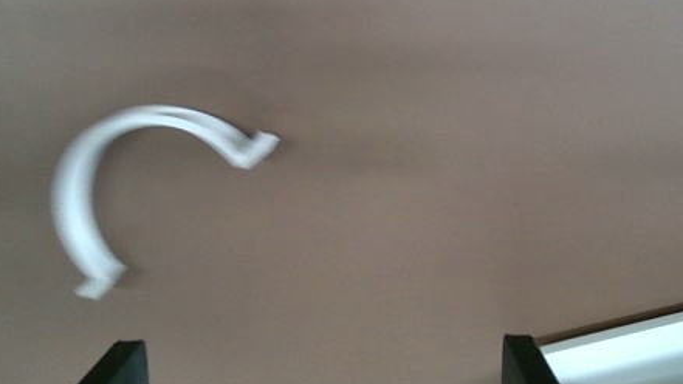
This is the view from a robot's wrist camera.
Measured along the approach axis, the fingertips are short of the white curved clip at (242, 150) by 288 millimeters.
The gripper's vertical error to the white curved clip at (242, 150), expressed in its own frame, is 16 millimeters up.
To line up with the white curved clip at (242, 150), the gripper must shift left.
